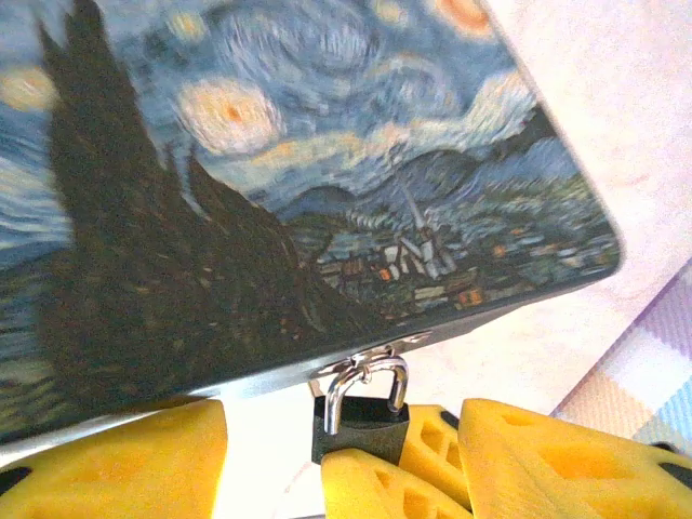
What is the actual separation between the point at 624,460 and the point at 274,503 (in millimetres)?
398

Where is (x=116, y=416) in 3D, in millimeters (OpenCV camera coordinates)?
(-40, 28, 75)

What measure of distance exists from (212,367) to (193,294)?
0.047 feet

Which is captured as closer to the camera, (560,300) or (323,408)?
(323,408)

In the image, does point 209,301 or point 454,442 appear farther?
point 454,442

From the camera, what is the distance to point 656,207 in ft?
1.41

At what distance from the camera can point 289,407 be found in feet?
1.07

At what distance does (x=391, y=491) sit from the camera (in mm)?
135

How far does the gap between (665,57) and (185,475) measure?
40.5 cm

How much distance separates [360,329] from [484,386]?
0.43m

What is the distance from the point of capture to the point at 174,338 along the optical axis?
0.08m

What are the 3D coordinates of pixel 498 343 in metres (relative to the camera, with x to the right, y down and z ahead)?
(0.161, 0.083, 0.427)

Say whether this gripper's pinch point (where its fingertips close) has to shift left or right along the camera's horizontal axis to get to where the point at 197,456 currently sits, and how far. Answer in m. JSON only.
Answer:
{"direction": "left", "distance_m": 0.026}

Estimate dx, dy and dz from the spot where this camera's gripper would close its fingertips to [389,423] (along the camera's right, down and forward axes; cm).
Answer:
(1.5, 1.7, 4.4)

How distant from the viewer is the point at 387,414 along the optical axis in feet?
0.46

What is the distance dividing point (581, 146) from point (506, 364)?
0.24 m

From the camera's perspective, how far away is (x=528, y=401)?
54.8 cm

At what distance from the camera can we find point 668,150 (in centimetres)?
38.3

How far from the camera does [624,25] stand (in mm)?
276

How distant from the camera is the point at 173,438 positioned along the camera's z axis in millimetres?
72

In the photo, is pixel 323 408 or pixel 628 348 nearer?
pixel 323 408

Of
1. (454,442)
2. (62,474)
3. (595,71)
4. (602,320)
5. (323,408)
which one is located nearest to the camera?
(62,474)

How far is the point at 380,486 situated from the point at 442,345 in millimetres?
259

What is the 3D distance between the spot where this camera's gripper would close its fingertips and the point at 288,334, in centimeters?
2.5

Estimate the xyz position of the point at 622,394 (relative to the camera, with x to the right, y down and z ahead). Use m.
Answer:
(0.414, 0.195, 0.616)

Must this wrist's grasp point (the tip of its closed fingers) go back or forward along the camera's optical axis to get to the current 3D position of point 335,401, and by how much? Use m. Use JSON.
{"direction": "forward", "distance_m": 0.036}

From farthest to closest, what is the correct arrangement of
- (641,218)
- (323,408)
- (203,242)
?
(641,218) → (323,408) → (203,242)
